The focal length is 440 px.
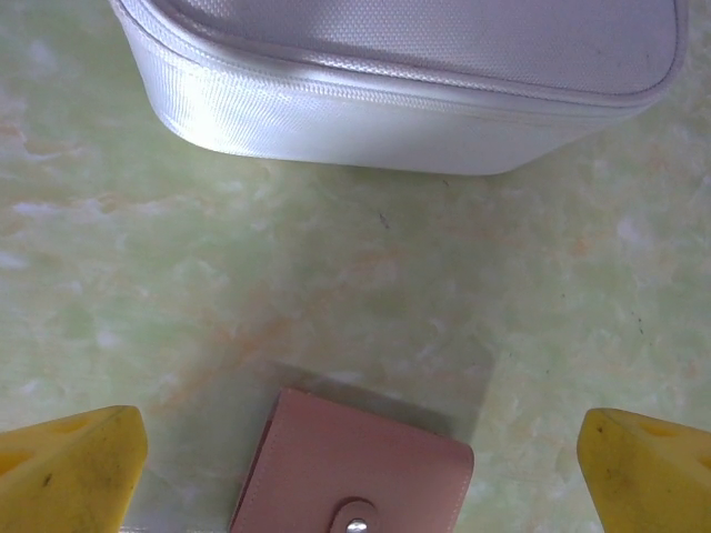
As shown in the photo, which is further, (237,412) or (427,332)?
(427,332)

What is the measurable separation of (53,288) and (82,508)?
14.9 centimetres

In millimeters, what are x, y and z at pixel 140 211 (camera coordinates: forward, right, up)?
(204, -101, 26)

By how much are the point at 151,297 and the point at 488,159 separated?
0.179 m

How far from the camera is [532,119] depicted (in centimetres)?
17.1

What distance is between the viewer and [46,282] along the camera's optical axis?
0.191 metres

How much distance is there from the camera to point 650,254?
0.293 metres

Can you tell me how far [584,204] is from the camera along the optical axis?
0.280 meters

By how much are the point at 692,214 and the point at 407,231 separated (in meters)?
0.220

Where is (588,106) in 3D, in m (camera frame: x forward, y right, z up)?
(0.169, 0.091, 0.062)

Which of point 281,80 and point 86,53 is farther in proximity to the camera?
point 86,53

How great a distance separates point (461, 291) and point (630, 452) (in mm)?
174

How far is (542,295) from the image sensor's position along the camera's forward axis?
26.6cm

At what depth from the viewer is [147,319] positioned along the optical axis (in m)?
0.202

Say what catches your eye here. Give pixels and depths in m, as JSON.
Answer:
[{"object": "card holder", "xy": [353, 476], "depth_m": 0.204}]

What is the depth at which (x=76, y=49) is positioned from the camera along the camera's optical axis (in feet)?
0.660

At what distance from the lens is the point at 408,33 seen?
0.146 metres

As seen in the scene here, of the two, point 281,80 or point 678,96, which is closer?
point 281,80
